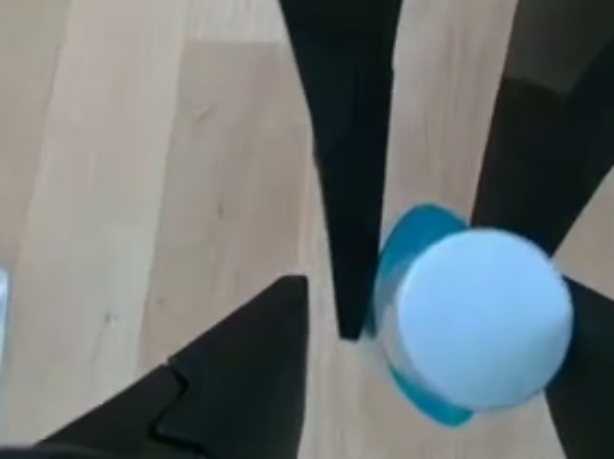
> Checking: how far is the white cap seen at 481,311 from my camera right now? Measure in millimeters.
86
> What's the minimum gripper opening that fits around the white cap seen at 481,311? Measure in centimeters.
2.2
